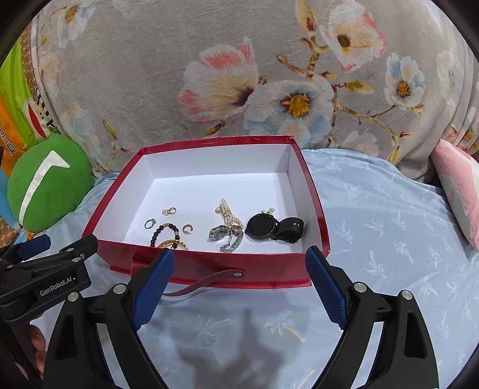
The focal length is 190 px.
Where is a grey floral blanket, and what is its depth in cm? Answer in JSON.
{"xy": [374, 77], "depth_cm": 27.0}
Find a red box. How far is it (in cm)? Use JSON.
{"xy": [257, 173], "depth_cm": 39.7}
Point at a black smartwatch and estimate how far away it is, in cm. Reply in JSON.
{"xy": [262, 227], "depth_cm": 28.1}
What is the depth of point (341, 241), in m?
0.28
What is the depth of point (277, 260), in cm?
17.5
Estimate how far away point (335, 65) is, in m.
0.27
